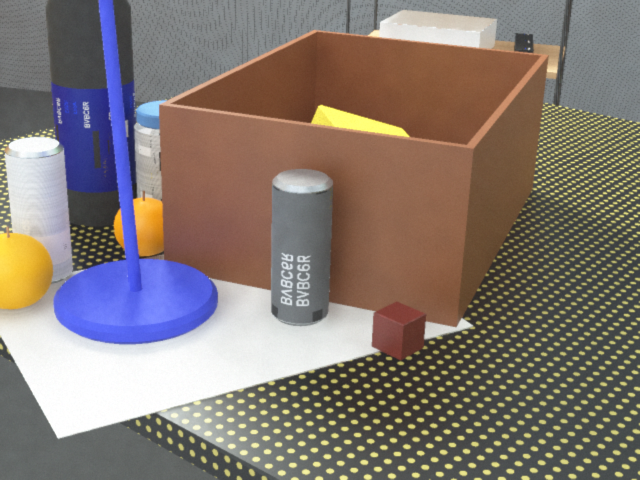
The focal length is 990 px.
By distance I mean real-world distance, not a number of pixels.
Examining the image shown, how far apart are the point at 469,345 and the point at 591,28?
320.9 centimetres

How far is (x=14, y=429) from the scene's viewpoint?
6.826ft

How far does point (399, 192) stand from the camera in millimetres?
868

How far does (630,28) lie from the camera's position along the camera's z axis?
3769 mm

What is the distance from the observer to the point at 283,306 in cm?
88.2

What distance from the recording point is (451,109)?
1.234 meters

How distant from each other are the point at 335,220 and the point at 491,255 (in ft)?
0.666

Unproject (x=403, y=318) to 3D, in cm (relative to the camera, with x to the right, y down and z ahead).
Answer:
(7.1, 6.6, 83.5)

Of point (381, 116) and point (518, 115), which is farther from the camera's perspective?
point (381, 116)

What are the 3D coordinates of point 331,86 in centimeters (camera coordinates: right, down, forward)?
(1.5, -19.9, 128.1)

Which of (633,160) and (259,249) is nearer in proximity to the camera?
(259,249)

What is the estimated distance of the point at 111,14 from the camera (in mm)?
847

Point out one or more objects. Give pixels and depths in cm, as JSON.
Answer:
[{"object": "can", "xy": [41, 198], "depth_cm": 91.4}]

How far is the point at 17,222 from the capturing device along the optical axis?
92.7 centimetres

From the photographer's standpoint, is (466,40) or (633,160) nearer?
(633,160)

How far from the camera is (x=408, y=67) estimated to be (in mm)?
1234

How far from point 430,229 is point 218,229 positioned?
8.31 inches

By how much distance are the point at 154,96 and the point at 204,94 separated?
3.523 m
